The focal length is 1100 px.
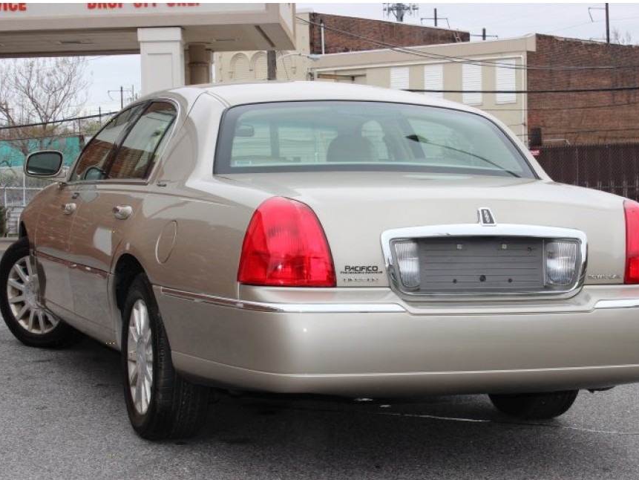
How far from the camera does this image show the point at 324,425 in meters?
5.28

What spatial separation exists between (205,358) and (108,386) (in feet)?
6.88

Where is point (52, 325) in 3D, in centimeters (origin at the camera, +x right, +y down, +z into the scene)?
(-177, 56, 732)

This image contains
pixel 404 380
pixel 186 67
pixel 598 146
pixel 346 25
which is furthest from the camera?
pixel 346 25

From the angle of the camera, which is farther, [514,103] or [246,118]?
[514,103]

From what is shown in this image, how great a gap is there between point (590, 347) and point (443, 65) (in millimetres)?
45679

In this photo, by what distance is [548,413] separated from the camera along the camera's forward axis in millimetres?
5365

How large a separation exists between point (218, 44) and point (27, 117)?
105ft

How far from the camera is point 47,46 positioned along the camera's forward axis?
2100 cm

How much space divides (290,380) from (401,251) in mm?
621

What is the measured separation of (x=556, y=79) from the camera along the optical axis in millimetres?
49942

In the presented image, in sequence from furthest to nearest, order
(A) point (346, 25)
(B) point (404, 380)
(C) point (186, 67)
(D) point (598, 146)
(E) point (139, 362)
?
(A) point (346, 25) → (D) point (598, 146) → (C) point (186, 67) → (E) point (139, 362) → (B) point (404, 380)

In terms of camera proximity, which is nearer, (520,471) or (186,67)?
(520,471)

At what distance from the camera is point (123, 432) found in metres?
5.12

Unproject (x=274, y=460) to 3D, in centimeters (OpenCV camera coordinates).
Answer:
(-19, 92, 460)

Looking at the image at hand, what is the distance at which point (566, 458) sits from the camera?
4.68 metres

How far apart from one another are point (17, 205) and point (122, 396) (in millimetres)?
29318

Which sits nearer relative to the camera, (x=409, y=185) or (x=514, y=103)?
(x=409, y=185)

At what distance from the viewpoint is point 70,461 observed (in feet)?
15.0

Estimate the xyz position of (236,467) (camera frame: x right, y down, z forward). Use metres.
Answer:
(-0.34, 0.93, 4.47)

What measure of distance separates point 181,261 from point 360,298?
34.5 inches

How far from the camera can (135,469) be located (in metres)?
4.45

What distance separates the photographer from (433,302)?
4022 mm
